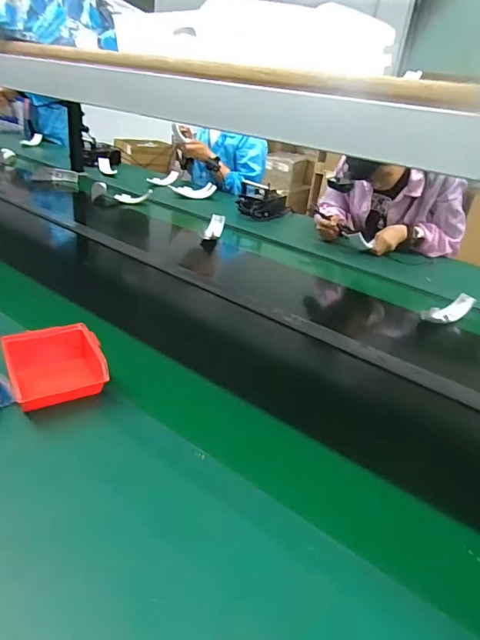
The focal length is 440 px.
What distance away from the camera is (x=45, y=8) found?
593 millimetres

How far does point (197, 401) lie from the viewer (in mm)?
712

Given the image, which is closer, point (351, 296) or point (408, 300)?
point (408, 300)

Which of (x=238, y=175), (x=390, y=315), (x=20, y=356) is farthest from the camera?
(x=238, y=175)

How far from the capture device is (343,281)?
154.9 cm

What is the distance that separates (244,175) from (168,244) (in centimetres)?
53.9

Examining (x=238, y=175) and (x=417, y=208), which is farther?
(x=238, y=175)

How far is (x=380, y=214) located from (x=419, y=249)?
19.3 cm

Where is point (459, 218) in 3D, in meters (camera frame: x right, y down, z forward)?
(0.728, -0.338, 1.458)

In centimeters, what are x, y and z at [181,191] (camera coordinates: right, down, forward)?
(-24.3, -53.0, 181.9)

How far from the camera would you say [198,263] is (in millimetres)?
2286

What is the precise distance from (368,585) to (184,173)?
6.485 ft

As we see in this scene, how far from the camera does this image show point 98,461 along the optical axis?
54.2cm

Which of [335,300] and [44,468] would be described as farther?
[335,300]

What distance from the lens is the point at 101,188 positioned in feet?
5.582

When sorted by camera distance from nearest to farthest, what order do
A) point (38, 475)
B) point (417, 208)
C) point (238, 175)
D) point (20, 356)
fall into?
1. point (38, 475)
2. point (20, 356)
3. point (417, 208)
4. point (238, 175)

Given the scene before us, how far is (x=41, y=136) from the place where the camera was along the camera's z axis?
2518 mm

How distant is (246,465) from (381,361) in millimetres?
362

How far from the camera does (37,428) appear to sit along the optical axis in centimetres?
59.7

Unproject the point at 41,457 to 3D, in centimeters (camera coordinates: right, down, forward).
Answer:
(-24.1, 16.6, 53.3)

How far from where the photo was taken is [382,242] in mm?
1422

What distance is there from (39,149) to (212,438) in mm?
2410
